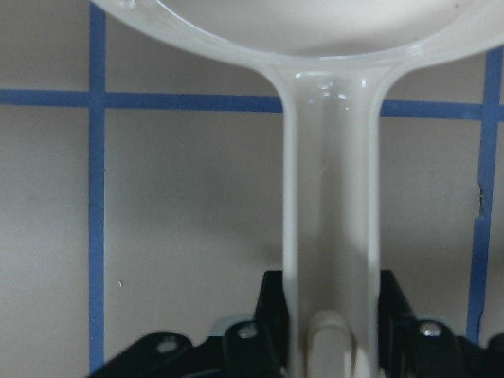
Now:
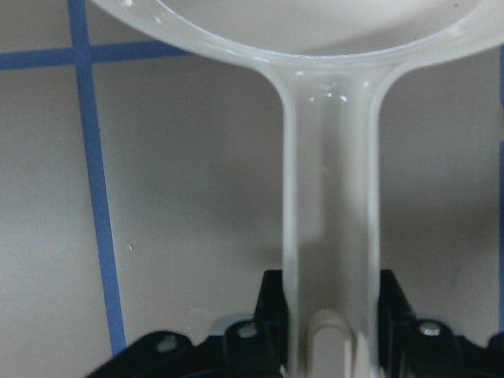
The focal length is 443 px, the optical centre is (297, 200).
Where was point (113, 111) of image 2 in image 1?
[119, 154]
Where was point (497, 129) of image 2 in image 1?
[473, 207]
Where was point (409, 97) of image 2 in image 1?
[396, 169]
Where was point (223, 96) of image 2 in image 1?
[224, 151]
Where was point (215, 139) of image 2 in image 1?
[213, 190]
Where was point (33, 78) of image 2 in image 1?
[48, 115]
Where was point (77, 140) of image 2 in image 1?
[82, 177]
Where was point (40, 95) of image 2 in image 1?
[52, 131]
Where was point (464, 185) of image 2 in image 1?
[439, 254]
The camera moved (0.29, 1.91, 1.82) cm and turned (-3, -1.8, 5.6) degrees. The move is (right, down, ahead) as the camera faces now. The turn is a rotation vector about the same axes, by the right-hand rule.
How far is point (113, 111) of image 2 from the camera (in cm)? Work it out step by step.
In image 1: (119, 154)
Lens distortion: small
With the camera's turn undone = (119, 154) rotated by (3, 1.8, -5.6) degrees = (129, 148)
Parallax in y = 148 − 111 = 37 px
Pixels from centre = 148 − 200 = -52 px
Depth = (focal length × move down − pixels from centre × move ahead) / parallax = (443 × 1.91 − (-52) × 1.82) / 37 = (846.13 − (-94.64)) / 37 = 940.77 / 37 = 25.4 cm
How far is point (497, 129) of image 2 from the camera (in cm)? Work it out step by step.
In image 1: (473, 207)
Lens distortion: small
With the camera's turn undone = (473, 207) rotated by (3, 1.8, -5.6) degrees = (488, 166)
Parallax in y = 166 − 129 = 37 px
Pixels from centre = 166 − 200 = -34 px
Depth = (focal length × move down − pixels from centre × move ahead) / parallax = (443 × 1.91 − (-34) × 1.82) / 37 = (846.13 − (-61.88)) / 37 = 908.01 / 37 = 24.5 cm
